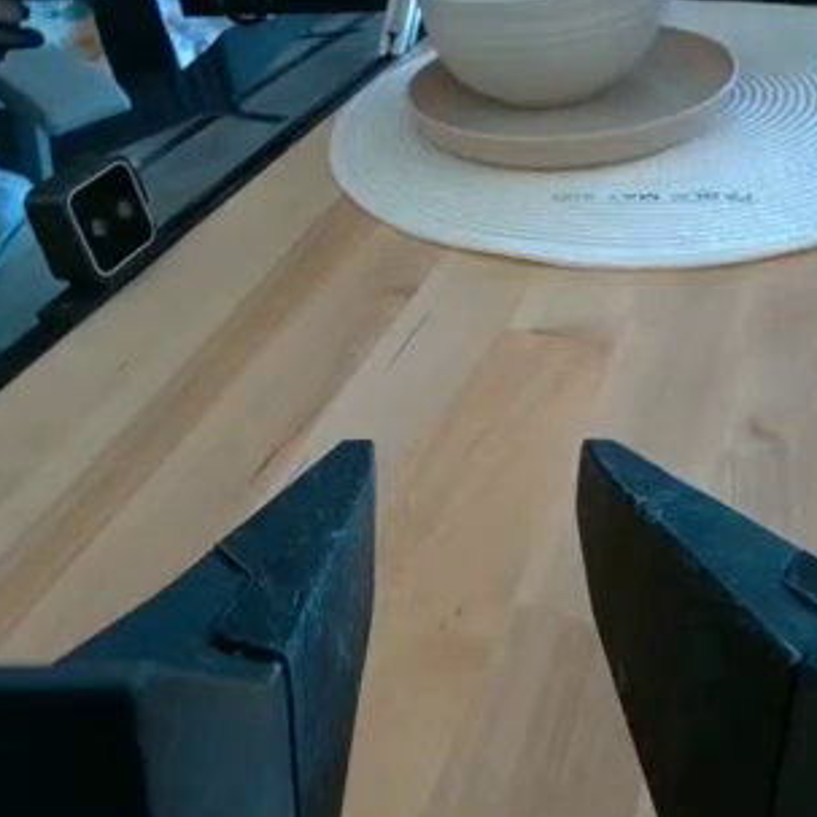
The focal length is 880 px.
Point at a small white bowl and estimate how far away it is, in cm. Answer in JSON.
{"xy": [540, 6], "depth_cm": 43.1}
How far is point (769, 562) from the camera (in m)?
0.07
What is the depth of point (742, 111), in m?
0.48
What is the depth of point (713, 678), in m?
0.07
